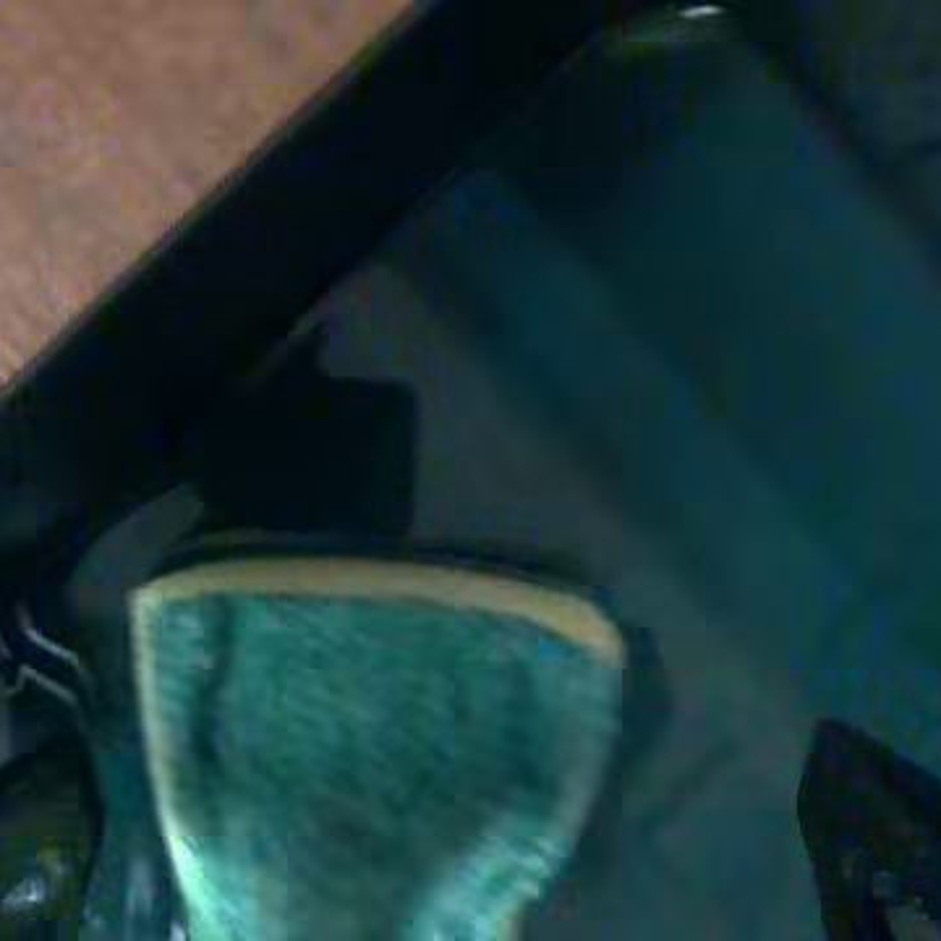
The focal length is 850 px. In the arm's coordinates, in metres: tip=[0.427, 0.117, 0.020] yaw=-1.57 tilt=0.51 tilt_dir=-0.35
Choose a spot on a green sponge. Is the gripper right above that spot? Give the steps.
Green sponge: at (377, 746)
Where the gripper would land: (436, 753)
Offset right in the image ≈ -0.007 m
Offset up in the image ≈ 0.001 m
Image right, in the arm's axes = (cos(yaw), sin(yaw)) = (cos(-1.57), sin(-1.57)) = (0.001, -1.000)
Image up, in the arm's axes = (-sin(yaw), cos(yaw)) = (1.000, 0.001)
Move = offset right × image right + offset up × image up = -0.007 × (0.001, -1.000) + 0.001 × (1.000, 0.001) = (0.001, 0.007) m
Target = tip + move = (0.427, 0.117) + (0.001, 0.007) = (0.428, 0.124) m
Length of the move = √(0.001² + 0.007²) = 0.007 m
Lined up (within 0.02 m)? 0.007 < 0.02, so yes
